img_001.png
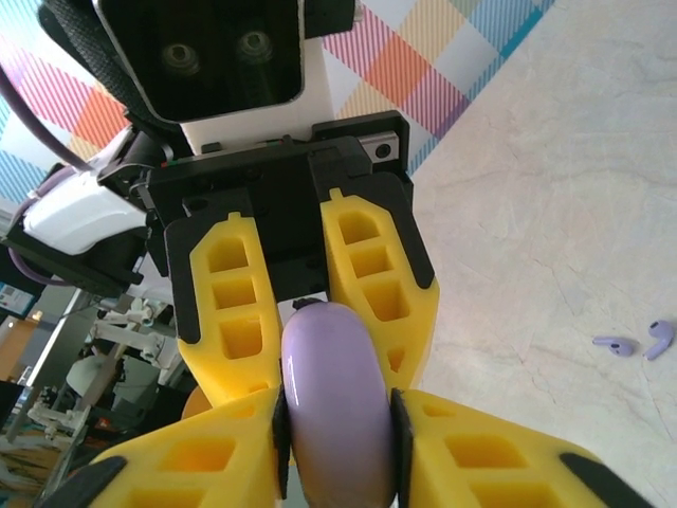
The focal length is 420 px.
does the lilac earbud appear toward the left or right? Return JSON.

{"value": "right"}

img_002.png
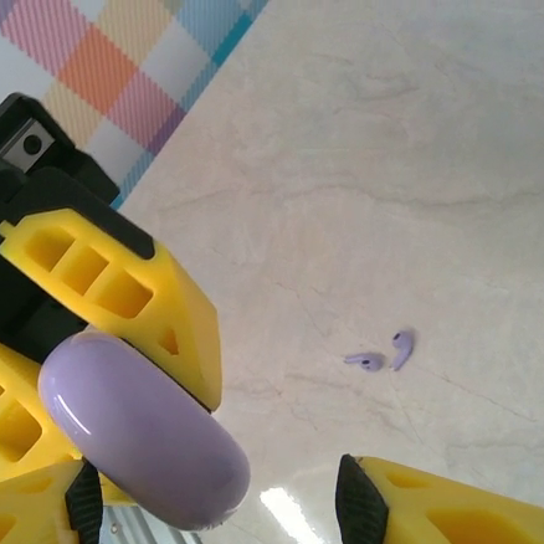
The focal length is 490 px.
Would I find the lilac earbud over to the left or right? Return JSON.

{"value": "right"}

